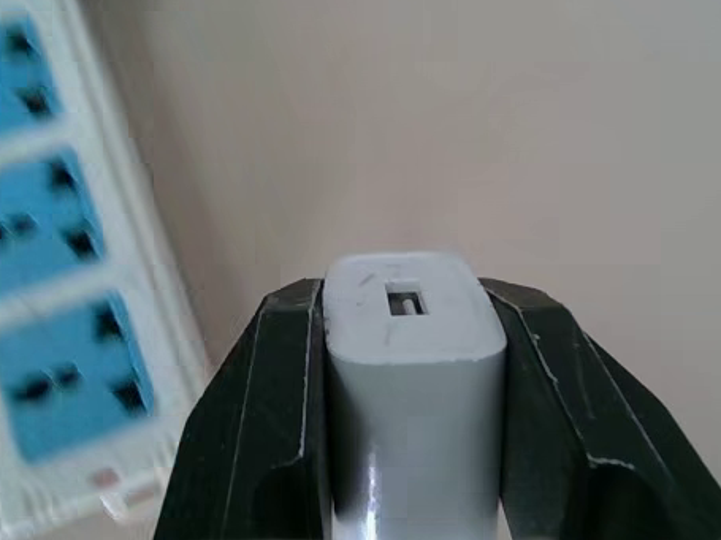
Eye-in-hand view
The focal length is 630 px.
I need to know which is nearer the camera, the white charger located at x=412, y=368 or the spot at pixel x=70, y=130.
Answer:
the white charger located at x=412, y=368
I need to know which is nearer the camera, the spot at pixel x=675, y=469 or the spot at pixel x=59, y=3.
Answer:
the spot at pixel x=675, y=469
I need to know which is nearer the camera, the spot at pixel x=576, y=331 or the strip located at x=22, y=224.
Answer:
the spot at pixel x=576, y=331
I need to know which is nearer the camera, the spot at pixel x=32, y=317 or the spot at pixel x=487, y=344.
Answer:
the spot at pixel x=487, y=344
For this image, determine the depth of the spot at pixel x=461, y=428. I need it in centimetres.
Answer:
about 7.7 cm
